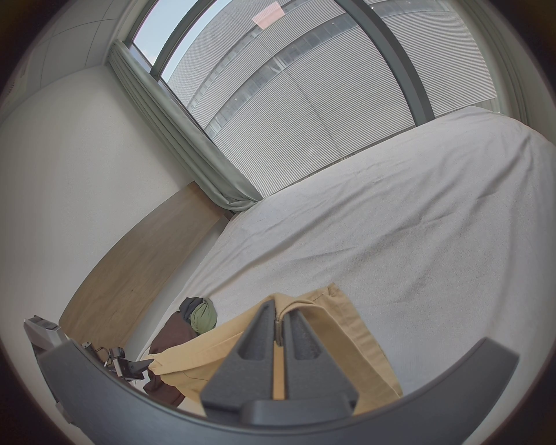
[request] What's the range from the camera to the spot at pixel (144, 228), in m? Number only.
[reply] 0.769
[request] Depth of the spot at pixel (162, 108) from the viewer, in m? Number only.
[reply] 0.806
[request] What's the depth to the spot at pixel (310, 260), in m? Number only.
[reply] 0.376
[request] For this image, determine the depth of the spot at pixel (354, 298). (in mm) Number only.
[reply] 235
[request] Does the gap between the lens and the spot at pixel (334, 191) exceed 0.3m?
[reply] Yes.
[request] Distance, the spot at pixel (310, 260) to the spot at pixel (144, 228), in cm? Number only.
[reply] 102.5
